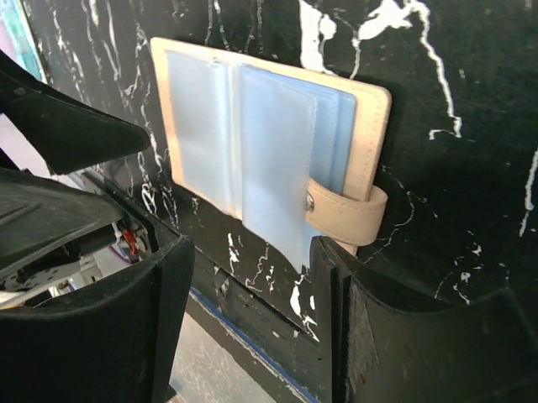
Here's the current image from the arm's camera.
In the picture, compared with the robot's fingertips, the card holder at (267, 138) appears higher.
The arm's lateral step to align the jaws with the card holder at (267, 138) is 0.8 cm right.
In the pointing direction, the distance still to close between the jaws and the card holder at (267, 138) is 4.8 cm.
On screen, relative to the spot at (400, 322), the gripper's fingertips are higher.
